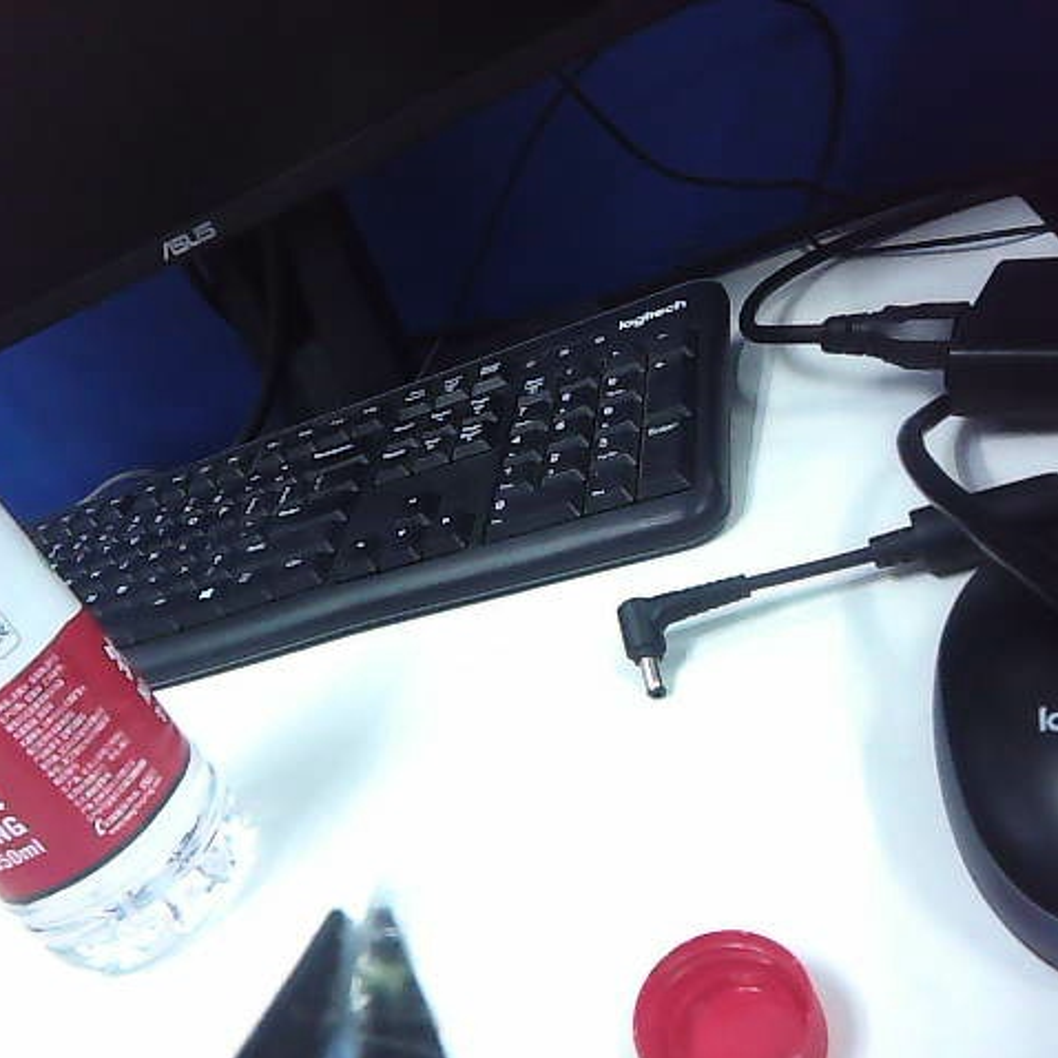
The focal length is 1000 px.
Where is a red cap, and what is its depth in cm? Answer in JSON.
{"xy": [731, 997], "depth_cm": 18.6}
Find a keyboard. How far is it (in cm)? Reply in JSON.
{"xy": [563, 454], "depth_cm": 36.5}
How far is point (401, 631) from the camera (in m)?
0.366
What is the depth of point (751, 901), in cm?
21.0
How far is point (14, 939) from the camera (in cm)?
31.9
